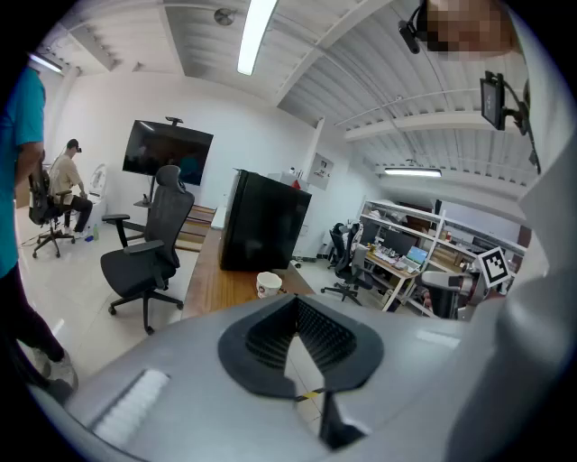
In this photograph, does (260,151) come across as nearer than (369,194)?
Yes

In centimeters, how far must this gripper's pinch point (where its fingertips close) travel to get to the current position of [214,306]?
45.6

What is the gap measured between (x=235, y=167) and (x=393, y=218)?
435.1 cm

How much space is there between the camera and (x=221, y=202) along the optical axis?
79.94 inches

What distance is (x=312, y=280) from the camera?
7.290 feet

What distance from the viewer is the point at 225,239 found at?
58.6 centimetres

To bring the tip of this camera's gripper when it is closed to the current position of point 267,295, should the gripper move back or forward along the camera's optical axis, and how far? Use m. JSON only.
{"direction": "forward", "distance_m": 0.391}

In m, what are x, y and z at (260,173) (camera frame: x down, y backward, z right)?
(-0.934, -2.138, -0.510)

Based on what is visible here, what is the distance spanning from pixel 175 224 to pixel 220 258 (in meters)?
0.517

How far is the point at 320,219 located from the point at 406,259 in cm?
170.7

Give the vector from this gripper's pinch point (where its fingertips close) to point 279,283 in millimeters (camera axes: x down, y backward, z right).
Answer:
(177, -444, -58)

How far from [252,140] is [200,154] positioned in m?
0.889

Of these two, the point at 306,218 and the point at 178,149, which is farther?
the point at 306,218

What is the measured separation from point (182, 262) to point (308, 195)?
1.820 m

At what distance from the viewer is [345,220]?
10.182ft

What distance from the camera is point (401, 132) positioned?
142.9 cm

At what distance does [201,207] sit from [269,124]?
1757mm

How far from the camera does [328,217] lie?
9.172ft

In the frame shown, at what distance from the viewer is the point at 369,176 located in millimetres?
3269

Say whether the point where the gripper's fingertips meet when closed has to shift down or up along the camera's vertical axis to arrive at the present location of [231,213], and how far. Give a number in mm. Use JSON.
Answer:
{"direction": "up", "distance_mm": 125}

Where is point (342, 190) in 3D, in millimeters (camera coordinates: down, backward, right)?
(-838, -2762, 1102)

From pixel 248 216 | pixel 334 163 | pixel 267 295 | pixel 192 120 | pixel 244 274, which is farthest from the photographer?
pixel 334 163

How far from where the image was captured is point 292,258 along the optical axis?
266.2 cm

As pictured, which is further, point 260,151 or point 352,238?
point 260,151

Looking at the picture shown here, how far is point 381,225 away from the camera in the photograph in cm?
324.4

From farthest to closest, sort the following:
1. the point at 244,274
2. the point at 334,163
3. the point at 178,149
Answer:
the point at 334,163, the point at 178,149, the point at 244,274

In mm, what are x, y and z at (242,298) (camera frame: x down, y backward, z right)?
(274, -493, -195)
